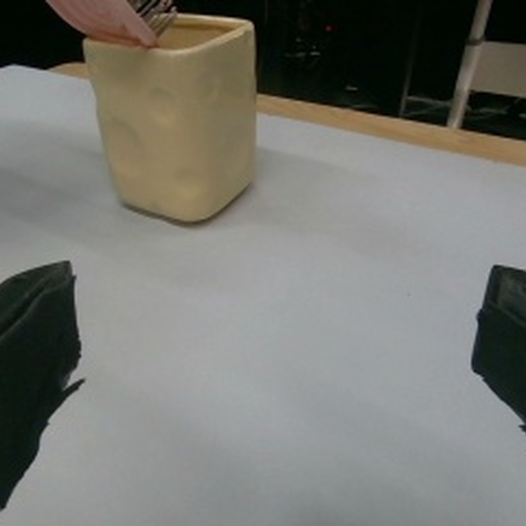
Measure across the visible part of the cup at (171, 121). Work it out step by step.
Actual size ≈ 10.0 cm
Opposite edges: (101, 137), (255, 104)
Apparent size = √((255 - 101)² + (137 - 104)²) = 157 px
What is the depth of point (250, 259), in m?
0.284
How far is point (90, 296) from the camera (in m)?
0.266
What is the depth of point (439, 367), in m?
0.216
